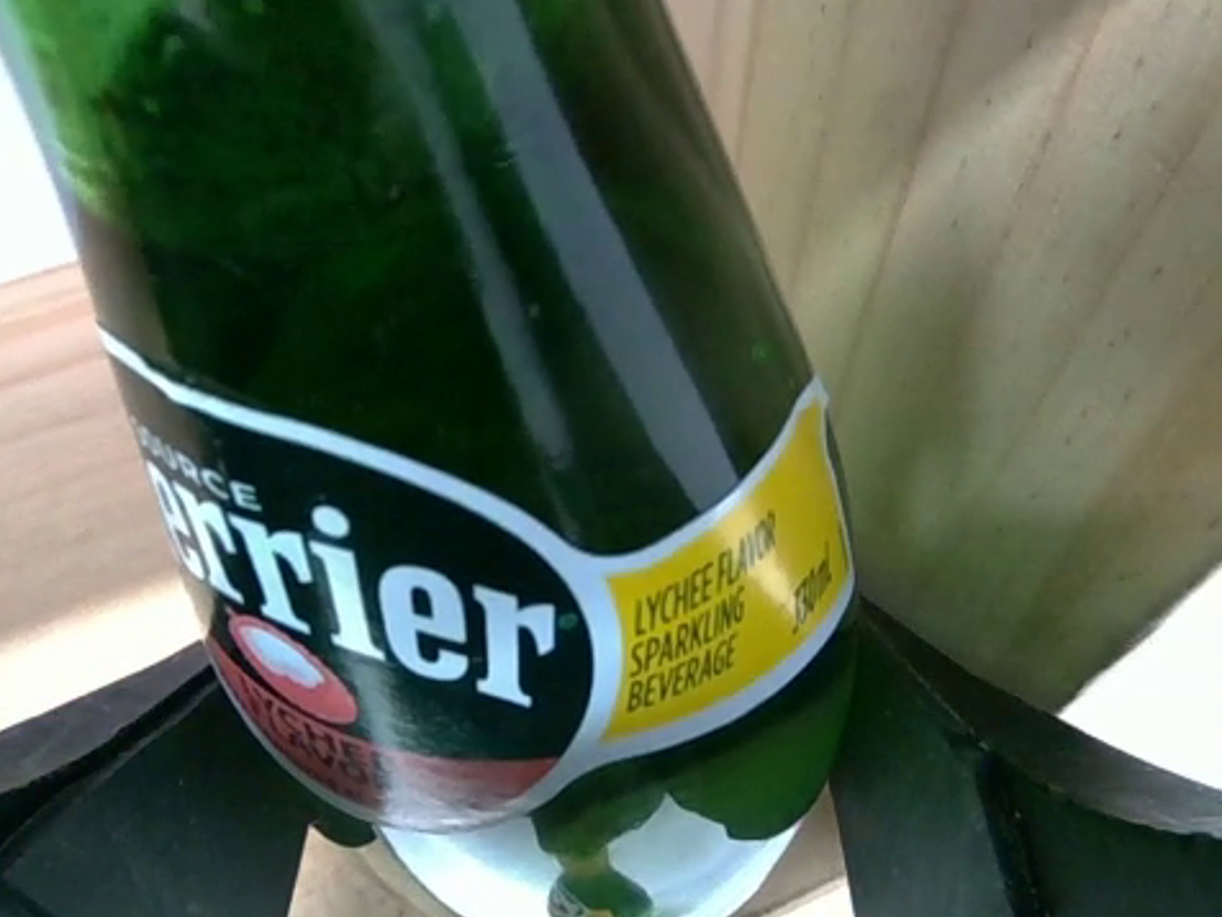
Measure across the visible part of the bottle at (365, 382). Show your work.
True span ≈ 4.9 cm
Edge pixels: (146, 466), (754, 236)
Apparent span = √((754 - 146)² + (466 - 236)²) = 650 px
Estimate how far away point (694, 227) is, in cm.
7.1
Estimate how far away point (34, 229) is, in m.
0.240
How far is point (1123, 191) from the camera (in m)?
0.075
